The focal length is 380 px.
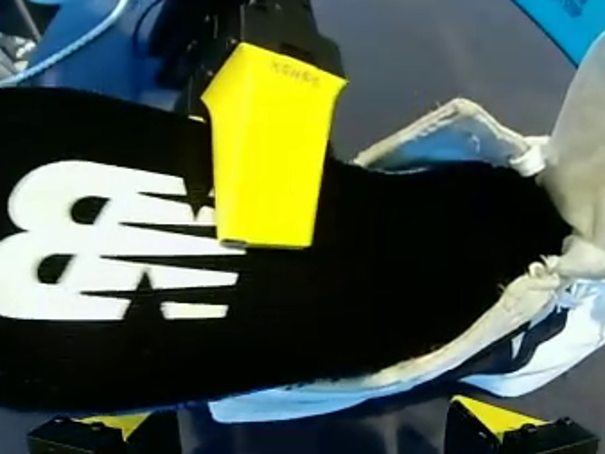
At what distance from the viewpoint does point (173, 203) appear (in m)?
0.07

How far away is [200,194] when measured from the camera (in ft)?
0.24

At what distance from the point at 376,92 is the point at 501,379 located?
224 millimetres

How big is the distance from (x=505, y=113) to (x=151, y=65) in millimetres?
321

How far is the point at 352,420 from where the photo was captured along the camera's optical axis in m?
0.17

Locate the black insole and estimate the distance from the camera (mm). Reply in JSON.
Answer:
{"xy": [166, 275], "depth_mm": 64}

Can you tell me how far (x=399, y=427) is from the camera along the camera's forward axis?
0.17 meters

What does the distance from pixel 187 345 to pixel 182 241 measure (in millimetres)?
19

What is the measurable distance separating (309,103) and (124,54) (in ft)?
1.19

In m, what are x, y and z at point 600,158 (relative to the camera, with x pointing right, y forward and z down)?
(0.097, 0.095, -0.026)

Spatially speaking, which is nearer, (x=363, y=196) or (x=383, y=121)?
(x=363, y=196)

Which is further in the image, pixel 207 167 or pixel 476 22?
pixel 476 22

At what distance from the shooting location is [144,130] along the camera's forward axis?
0.07 m

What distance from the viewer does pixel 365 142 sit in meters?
0.26

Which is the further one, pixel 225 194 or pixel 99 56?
pixel 99 56

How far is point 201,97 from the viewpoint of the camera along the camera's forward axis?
80mm

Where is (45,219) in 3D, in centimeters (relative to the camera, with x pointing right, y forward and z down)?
(-4.4, 5.4, -0.2)

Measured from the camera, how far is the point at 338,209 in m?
0.09
